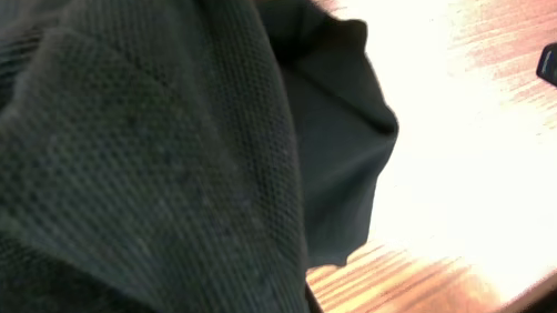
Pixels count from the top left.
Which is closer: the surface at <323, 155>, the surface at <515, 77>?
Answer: The surface at <323, 155>.
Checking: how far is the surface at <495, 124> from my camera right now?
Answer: 297mm.
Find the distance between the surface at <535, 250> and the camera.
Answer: 356mm.
